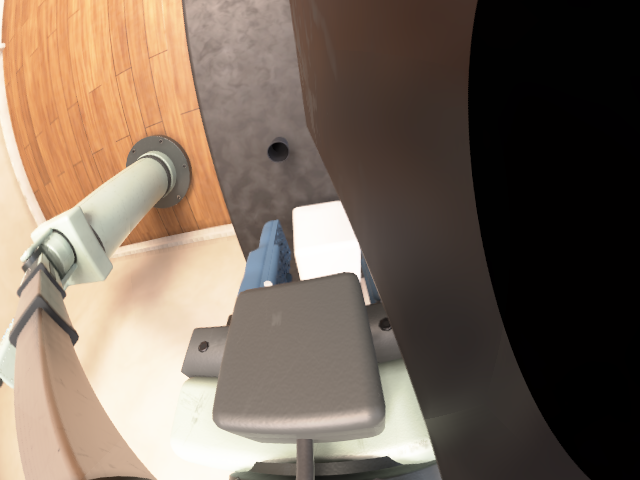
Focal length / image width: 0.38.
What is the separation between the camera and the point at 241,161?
23.59 inches

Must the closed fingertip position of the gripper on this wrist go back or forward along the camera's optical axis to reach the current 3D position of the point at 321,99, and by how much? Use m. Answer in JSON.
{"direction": "back", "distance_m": 0.067}

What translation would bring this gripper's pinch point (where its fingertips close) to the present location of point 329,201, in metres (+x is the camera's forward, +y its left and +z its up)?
(0.543, -0.028, 0.105)

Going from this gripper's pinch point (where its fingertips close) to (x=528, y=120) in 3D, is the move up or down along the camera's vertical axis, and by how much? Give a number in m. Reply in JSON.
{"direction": "up", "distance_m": 0.017}

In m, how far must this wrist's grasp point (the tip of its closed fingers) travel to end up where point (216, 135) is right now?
0.541

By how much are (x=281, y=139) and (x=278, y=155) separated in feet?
0.154

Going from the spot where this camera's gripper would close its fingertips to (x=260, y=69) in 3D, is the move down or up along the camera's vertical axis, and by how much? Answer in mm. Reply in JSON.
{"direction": "up", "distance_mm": 401}

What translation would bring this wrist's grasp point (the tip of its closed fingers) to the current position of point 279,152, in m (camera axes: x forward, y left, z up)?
(0.431, 0.104, 0.217)

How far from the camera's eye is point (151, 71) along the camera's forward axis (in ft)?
2.916

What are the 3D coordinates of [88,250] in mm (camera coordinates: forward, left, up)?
(552, 781, -35)

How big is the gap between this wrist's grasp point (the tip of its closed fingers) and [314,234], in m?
0.406

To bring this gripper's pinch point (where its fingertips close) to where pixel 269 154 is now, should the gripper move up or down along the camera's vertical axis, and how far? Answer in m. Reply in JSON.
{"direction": "up", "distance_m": 0.192}

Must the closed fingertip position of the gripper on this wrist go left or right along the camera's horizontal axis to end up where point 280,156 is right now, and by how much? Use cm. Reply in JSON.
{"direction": "left", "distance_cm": 9.6}

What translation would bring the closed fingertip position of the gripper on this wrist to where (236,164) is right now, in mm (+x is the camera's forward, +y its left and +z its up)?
(444, 224, 195)

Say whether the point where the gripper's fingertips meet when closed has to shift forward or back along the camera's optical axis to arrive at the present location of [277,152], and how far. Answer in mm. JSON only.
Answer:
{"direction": "forward", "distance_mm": 428}

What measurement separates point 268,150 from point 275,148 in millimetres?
67

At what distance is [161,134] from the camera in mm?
1118

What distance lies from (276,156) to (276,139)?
0.144 ft

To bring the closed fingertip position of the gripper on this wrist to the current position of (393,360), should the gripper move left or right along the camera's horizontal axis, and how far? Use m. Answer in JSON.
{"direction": "right", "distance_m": 0.020}

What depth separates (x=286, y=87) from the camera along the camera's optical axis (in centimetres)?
50.4
